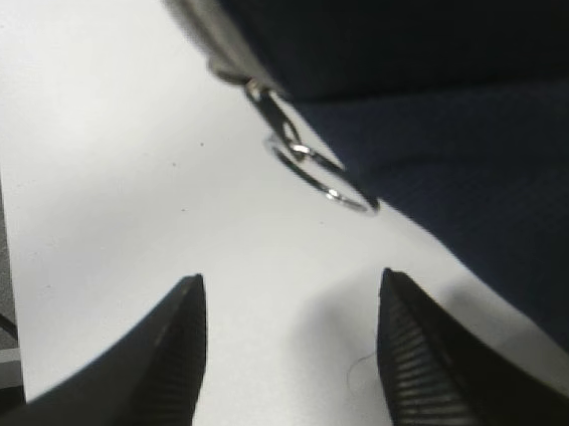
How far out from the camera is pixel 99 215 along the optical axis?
0.224 metres

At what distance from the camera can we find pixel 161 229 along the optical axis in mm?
207

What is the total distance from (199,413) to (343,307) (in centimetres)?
6.1

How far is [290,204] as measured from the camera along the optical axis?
0.616 ft

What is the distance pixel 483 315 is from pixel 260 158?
0.337ft

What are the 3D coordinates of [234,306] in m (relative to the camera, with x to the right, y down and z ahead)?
(-0.018, 0.034, 0.180)

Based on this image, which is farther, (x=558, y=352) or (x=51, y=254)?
(x=51, y=254)

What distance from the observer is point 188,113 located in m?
0.227

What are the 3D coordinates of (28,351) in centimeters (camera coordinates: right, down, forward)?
(-10.5, 5.7, 20.8)

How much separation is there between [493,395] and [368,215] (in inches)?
4.13

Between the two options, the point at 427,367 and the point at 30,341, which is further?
the point at 30,341

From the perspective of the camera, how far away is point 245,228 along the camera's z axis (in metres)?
0.191

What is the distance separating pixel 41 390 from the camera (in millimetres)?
196

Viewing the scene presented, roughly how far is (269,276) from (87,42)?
187mm

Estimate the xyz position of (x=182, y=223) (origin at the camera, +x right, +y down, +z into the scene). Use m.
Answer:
(-0.042, 0.004, 0.204)

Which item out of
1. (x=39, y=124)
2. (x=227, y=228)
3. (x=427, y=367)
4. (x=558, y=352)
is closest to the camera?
(x=427, y=367)

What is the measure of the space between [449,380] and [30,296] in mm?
198

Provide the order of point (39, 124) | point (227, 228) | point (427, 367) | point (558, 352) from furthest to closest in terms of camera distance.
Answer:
point (39, 124)
point (227, 228)
point (558, 352)
point (427, 367)

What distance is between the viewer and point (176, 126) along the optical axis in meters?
0.227

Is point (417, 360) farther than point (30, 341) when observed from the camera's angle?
No

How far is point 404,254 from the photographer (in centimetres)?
16.3

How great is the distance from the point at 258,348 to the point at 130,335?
86 mm

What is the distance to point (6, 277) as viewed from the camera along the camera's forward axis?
0.757ft
